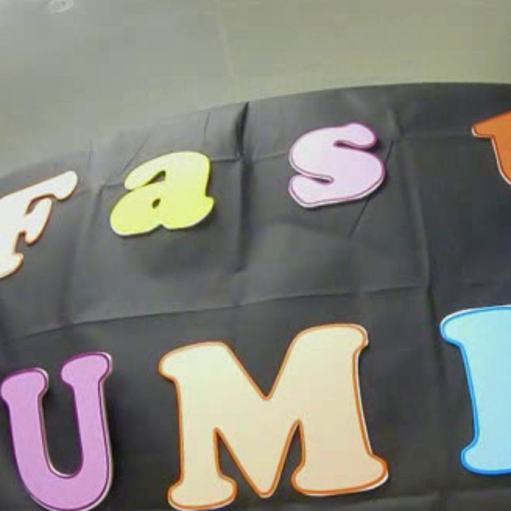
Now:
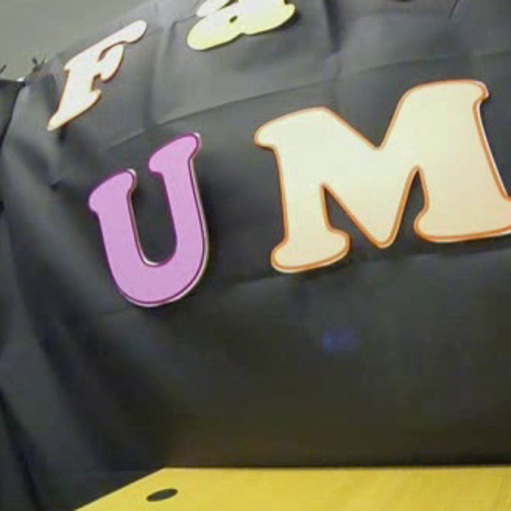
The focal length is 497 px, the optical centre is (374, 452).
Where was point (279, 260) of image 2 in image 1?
[174, 499]
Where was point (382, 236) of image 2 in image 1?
[264, 487]
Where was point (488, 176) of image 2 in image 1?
[358, 433]
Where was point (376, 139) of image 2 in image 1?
[265, 387]
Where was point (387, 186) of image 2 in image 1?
[271, 437]
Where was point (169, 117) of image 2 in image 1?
[83, 317]
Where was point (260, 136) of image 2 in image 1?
[165, 365]
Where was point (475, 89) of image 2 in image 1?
[357, 336]
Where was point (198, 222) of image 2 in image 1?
[104, 444]
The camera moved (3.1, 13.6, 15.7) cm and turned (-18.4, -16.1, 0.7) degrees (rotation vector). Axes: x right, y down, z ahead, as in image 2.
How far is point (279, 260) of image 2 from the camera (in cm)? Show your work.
Same point in image 1: (174, 499)
Lens distortion: too large to triangulate
Depth by eye ≈ 68.1 cm
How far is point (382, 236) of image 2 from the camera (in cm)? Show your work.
Same point in image 1: (264, 487)
Lens distortion: too large to triangulate
Depth by eye ≈ 62.7 cm
